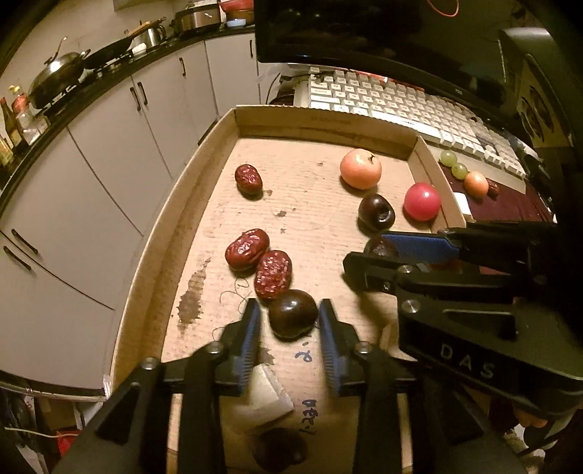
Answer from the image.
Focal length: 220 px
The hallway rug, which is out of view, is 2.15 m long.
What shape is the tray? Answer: Rectangular
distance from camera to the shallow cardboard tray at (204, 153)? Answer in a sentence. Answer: Its depth is about 6.5 inches.
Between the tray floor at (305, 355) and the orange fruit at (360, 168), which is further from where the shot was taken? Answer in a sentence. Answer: The orange fruit is further away.
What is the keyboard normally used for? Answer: Typing on a computer
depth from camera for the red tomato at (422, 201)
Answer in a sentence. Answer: That's 6.0 inches.
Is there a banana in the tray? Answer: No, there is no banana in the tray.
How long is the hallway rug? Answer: 2.15 m
